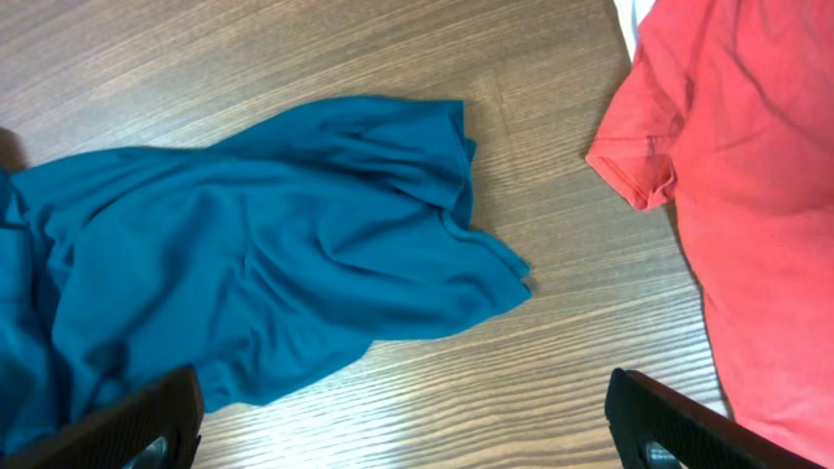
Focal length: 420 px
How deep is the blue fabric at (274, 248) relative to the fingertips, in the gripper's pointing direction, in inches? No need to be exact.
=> Roughly 10in ahead of the tips.
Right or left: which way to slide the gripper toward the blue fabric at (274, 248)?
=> Left, no doubt.
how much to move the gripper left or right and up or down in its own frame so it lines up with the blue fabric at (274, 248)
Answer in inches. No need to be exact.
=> Move the gripper 5in left and 4in down.
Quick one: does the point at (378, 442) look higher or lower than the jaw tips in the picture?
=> In the picture, the point at (378, 442) appears lower than the jaw tips.
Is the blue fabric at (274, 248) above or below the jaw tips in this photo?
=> In the photo, the blue fabric at (274, 248) is above the jaw tips.
